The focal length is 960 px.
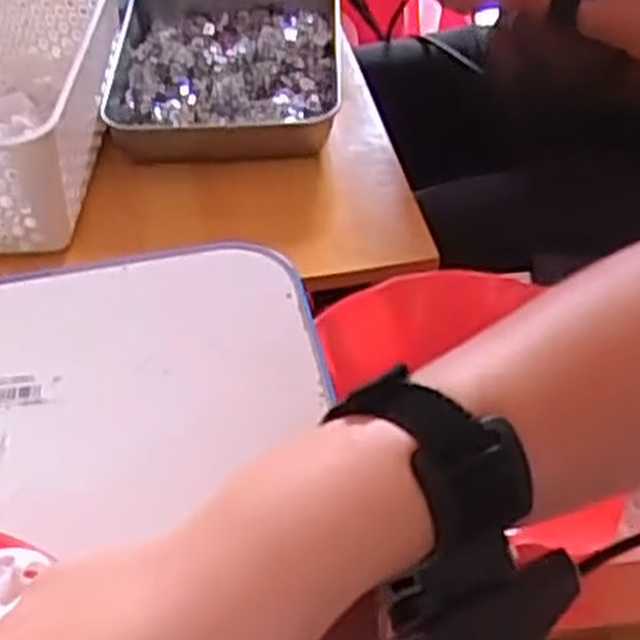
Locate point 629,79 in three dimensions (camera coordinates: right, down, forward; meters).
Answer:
(0.264, -0.205, 0.847)

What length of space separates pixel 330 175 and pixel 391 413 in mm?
551

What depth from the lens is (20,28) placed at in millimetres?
944

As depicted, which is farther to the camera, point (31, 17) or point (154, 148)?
point (31, 17)

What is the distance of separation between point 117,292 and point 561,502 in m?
0.266

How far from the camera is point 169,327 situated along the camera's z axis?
478 millimetres

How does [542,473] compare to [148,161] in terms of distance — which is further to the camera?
[148,161]

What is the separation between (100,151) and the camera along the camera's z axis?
833 mm

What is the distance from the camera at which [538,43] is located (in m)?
0.836

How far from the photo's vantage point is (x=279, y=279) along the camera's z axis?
1.621 feet

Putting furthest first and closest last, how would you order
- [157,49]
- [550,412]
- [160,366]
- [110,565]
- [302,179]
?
[157,49], [302,179], [160,366], [550,412], [110,565]

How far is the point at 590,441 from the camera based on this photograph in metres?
0.313

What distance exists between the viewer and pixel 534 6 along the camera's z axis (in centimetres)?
84.6

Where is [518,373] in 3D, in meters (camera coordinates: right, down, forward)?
(0.063, 0.017, 0.309)

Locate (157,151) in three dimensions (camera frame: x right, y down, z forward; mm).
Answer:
(-138, -142, 816)

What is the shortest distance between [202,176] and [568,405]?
562 millimetres

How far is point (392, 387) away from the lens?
0.938 ft

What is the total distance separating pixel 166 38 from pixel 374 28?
42.7 cm

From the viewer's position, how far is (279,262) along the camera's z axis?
19.78 inches

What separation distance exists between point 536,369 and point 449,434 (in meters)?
0.048

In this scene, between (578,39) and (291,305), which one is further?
(578,39)

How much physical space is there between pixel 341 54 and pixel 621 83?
0.829 ft

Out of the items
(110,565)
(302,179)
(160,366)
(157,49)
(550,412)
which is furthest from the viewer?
(157,49)
